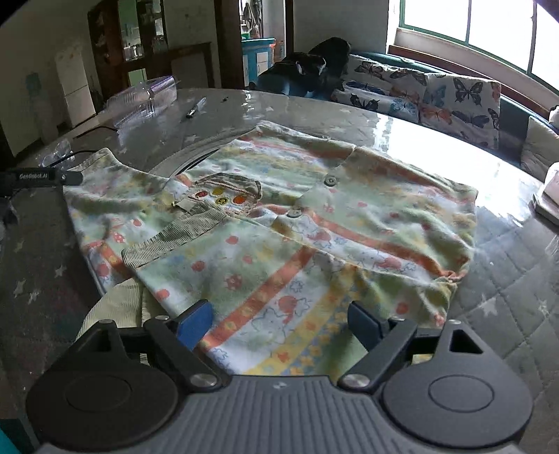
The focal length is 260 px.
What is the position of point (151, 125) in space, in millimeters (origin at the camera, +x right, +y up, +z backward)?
(-266, 241, -448)

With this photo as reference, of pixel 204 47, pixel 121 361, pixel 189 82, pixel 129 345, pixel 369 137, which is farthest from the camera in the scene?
pixel 189 82

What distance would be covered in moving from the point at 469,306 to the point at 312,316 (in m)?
0.13

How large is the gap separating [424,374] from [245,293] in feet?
0.42

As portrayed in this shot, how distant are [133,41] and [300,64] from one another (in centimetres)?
400.7

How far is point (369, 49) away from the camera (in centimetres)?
147.8

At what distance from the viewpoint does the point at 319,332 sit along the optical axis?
0.502 feet

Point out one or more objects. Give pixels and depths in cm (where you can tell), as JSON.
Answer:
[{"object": "small chest pocket", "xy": [227, 192], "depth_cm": 26.7}, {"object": "butterfly-print sofa", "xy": [437, 98], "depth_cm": 126.4}, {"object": "shirt", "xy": [280, 227], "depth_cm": 22.2}, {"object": "ribbed grey band", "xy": [175, 241]}]

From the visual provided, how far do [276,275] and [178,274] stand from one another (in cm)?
6.9

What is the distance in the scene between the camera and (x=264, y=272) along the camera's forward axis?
7.03 inches

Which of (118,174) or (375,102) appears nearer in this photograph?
(118,174)

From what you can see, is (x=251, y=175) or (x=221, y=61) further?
(x=221, y=61)

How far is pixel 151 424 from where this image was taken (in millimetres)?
37

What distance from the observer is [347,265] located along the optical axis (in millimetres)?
183

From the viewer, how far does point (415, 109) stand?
1.34 m

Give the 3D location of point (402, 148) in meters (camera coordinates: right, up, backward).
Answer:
(0.189, 0.144, -0.349)

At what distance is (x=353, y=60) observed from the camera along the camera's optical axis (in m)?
1.44

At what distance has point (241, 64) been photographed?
2.33 metres
